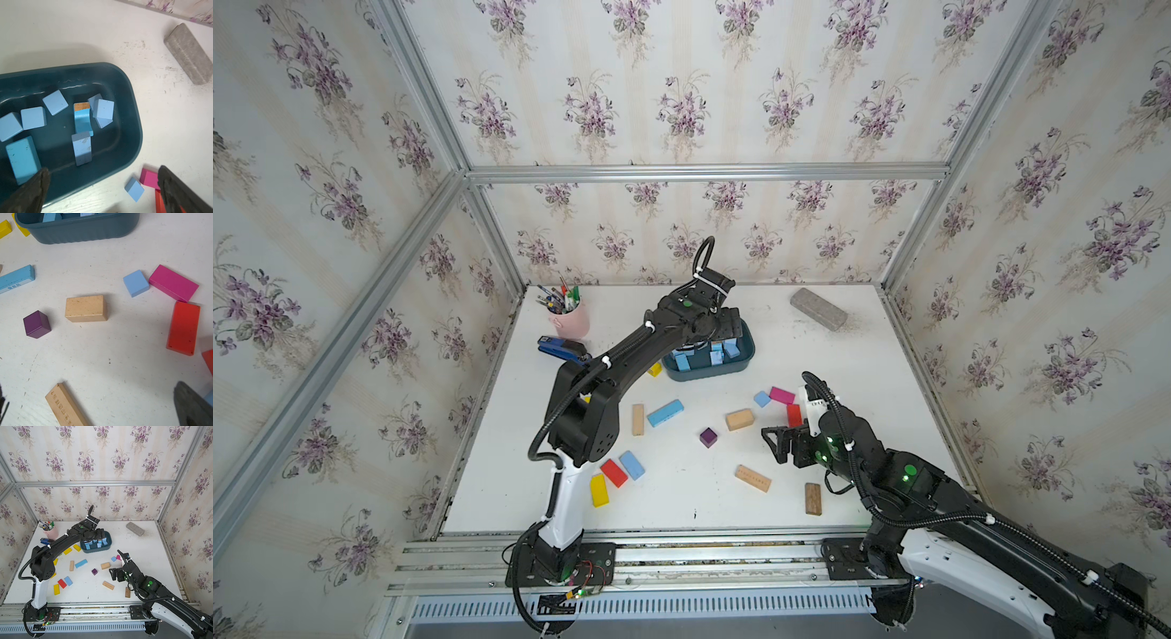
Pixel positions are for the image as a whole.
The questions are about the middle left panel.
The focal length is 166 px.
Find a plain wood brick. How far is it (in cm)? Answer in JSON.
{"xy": [69, 413], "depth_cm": 21.3}
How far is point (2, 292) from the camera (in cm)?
34.2
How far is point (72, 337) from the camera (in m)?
0.265
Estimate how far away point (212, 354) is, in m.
0.183
